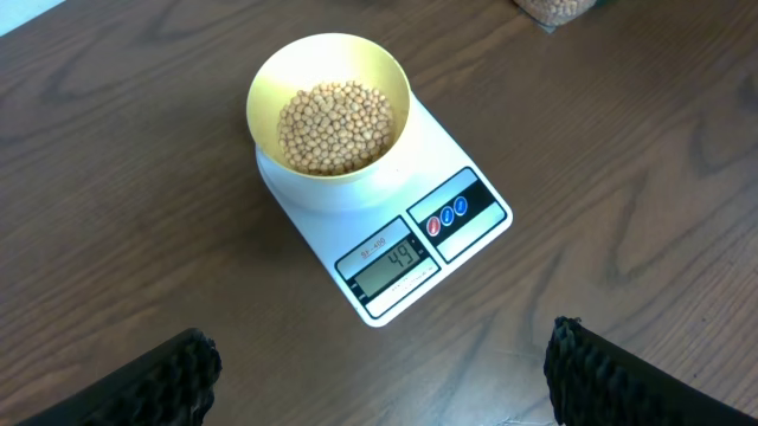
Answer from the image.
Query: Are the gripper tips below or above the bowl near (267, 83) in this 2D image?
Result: below
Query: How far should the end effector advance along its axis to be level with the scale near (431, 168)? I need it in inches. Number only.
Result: 9.5
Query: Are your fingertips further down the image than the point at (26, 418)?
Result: no
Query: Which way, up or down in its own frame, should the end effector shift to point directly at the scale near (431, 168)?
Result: down
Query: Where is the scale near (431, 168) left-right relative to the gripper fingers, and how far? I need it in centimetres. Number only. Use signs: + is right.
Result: 4.3
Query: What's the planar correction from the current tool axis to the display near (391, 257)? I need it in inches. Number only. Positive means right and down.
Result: 0.3, 3.8
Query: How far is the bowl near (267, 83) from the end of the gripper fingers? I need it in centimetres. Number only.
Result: 25.2
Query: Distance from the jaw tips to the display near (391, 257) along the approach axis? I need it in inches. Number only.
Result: 7.5
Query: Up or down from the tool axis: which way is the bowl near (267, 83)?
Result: up
